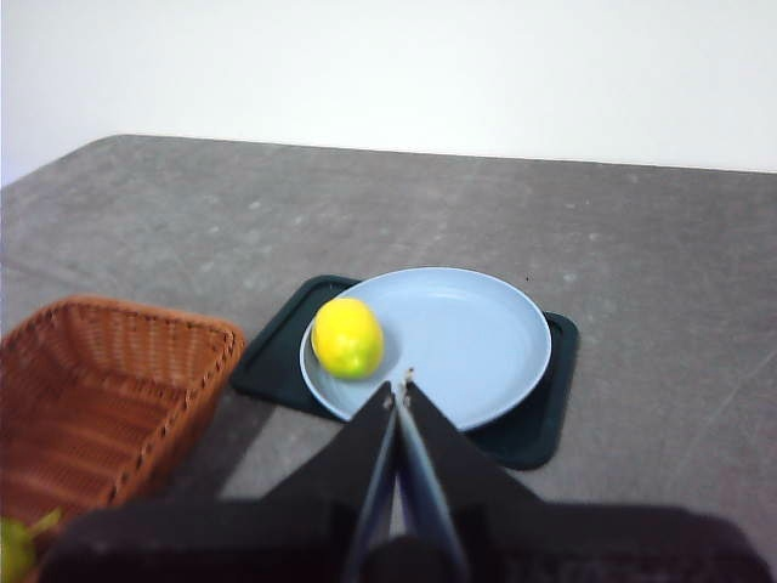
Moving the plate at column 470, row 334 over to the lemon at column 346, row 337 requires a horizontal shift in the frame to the left.
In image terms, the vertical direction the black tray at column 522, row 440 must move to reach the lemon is up.
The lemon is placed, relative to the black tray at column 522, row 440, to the left in this shot.
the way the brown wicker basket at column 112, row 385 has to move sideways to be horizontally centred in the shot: right.
